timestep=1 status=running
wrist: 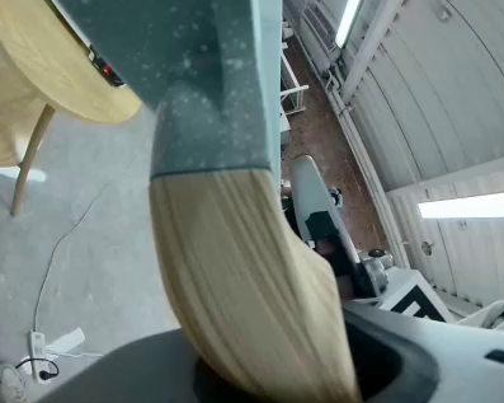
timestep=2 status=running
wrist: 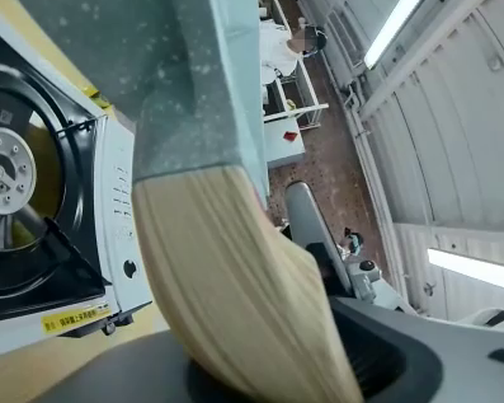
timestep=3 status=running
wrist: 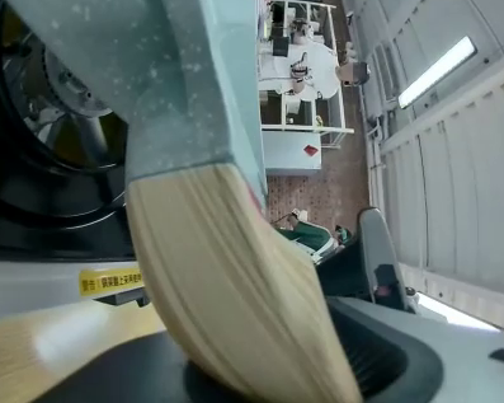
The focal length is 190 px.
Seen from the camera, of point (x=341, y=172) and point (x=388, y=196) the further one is point (x=341, y=172).
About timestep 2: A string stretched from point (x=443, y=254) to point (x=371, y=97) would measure 236 centimeters.
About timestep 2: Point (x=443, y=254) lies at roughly 134 centimeters from the camera.
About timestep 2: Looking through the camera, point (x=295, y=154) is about 252 centimeters away.
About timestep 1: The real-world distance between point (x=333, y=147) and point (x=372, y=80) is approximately 130 centimeters.
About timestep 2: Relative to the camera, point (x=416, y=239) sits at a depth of 221 centimeters.
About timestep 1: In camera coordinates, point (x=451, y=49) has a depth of 83 centimeters.
